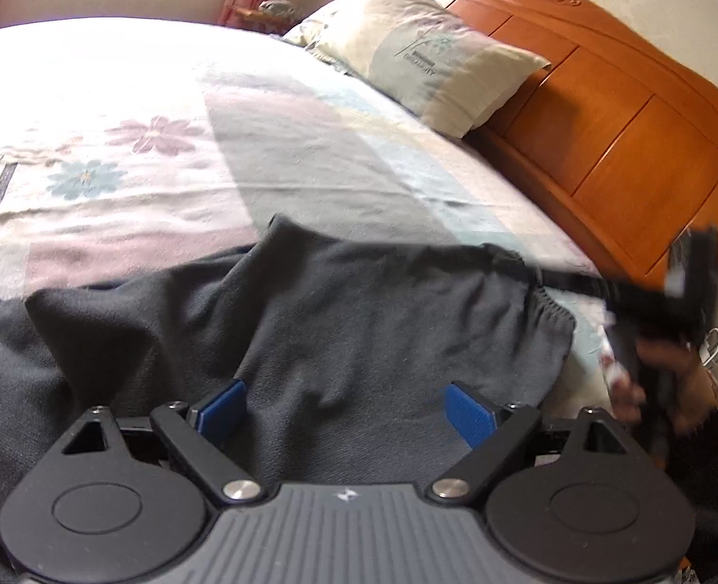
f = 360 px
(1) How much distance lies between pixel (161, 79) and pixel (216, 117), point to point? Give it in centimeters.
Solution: Around 16.6 centimeters.
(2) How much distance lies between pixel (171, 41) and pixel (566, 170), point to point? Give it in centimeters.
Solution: Around 101.3 centimeters.
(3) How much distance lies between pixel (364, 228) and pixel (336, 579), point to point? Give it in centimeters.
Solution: Around 30.6 centimeters.
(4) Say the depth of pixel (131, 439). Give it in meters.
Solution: It's 0.080 meters away.
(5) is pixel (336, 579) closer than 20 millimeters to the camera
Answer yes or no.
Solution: No
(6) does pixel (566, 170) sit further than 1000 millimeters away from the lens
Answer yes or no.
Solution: No
